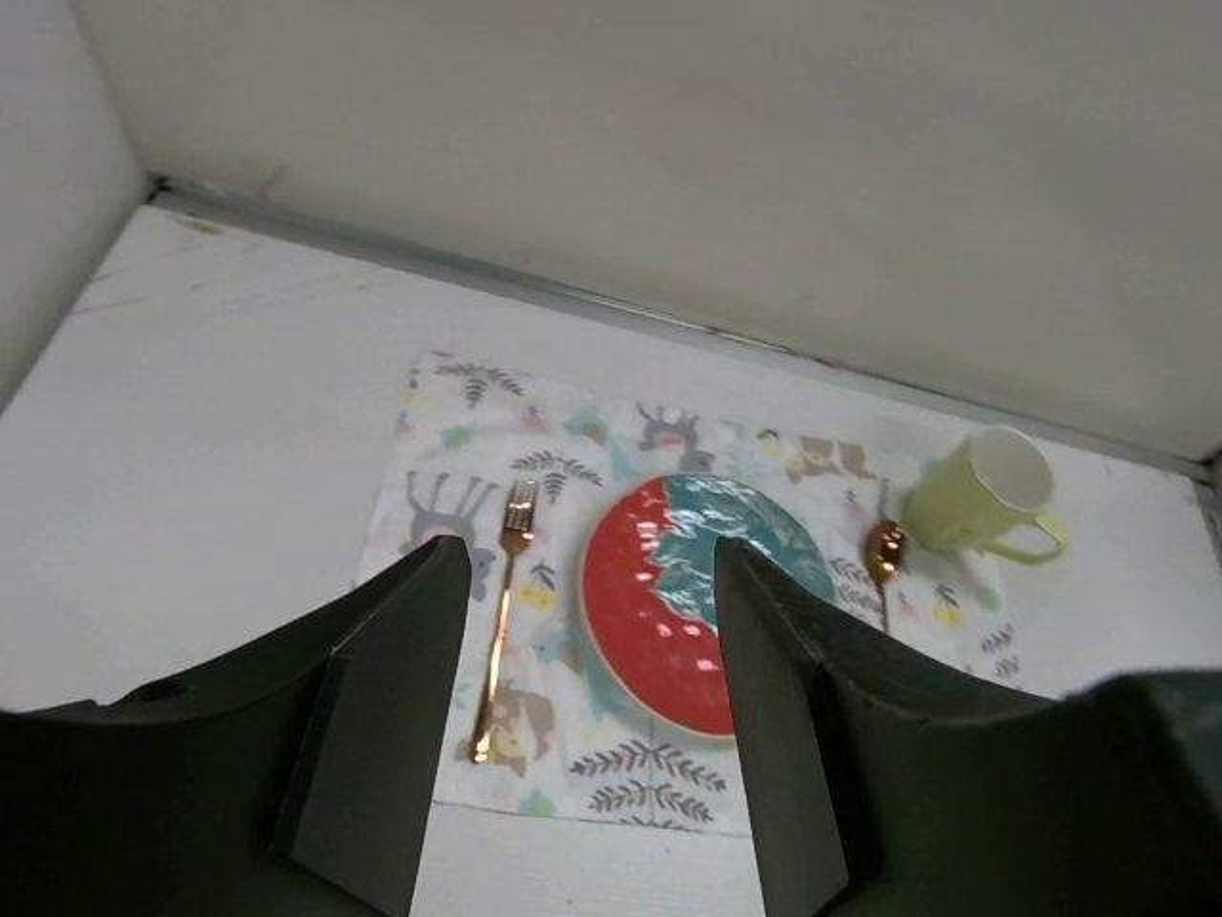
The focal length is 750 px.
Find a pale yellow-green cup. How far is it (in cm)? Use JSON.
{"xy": [990, 488], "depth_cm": 58.6}
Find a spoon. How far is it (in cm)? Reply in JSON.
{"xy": [884, 543], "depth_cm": 65.3}
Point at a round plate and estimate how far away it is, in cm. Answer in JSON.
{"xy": [646, 568], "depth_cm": 58.9}
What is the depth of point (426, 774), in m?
0.12
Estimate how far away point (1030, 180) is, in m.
0.59
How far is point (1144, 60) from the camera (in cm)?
50.7
